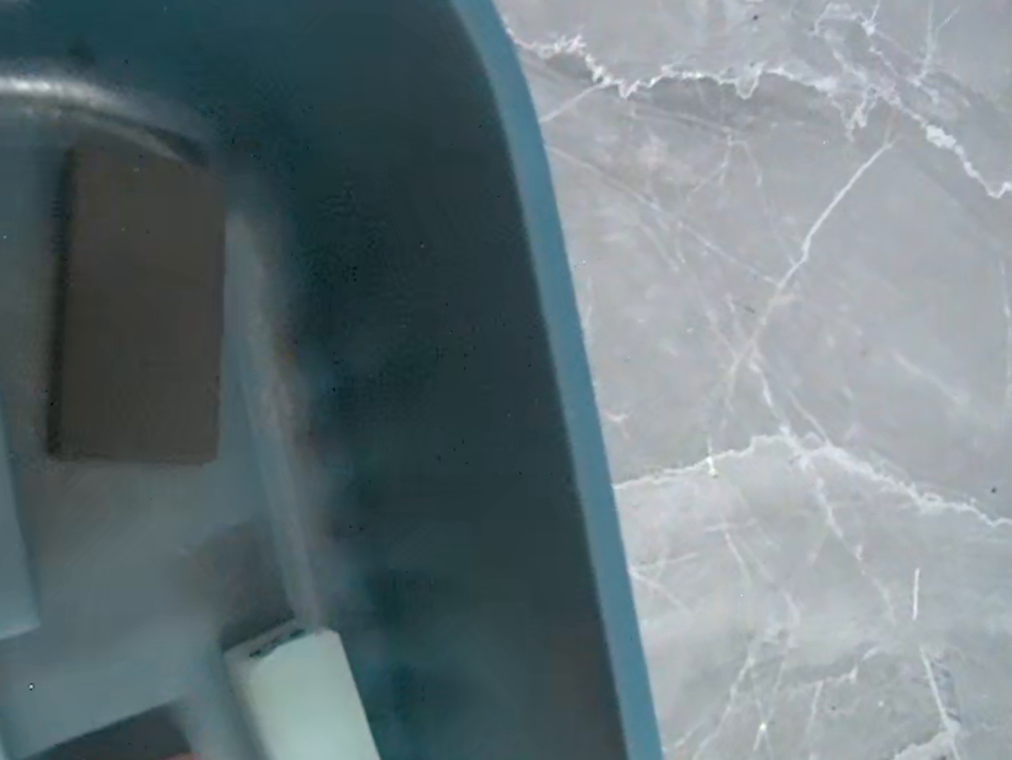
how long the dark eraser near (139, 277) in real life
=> 1.8 in.
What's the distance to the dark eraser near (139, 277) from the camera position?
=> 5.9 in.
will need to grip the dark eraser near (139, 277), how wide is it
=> 1.0 in.
